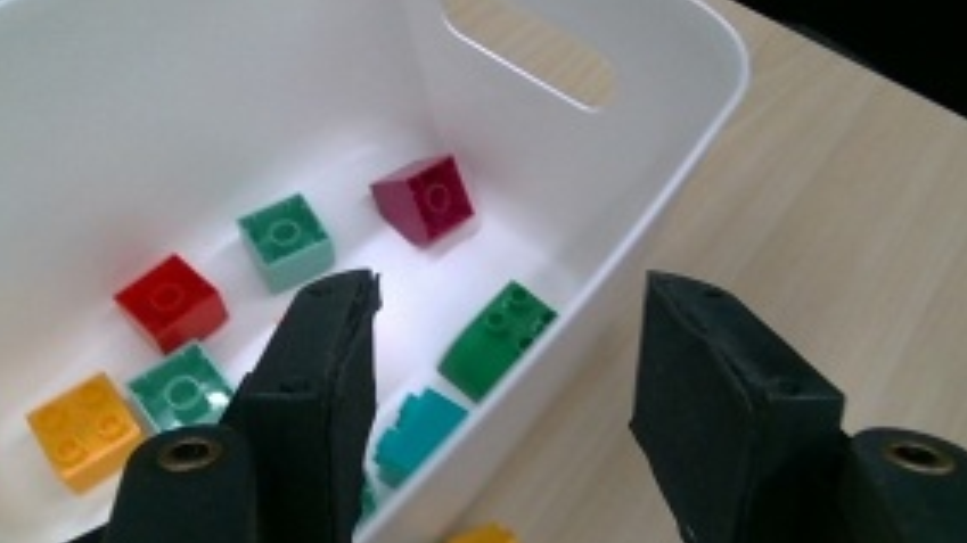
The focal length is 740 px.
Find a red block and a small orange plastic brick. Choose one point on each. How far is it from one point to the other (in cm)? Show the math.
Red block: at (172, 305), depth ≈ 30.9 cm
Small orange plastic brick: at (83, 425), depth ≈ 27.3 cm
Difference across the image ≈ 4.8 cm
Depth difference = 30.9 − 27.3 = 3.6 cm
Straight-line distance = √(difference across the image² + depth difference²) = √(4.8² + 3.6²) = 6.0 cm
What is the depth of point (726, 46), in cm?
22.9
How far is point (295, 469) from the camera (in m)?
0.075
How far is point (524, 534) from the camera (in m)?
0.288
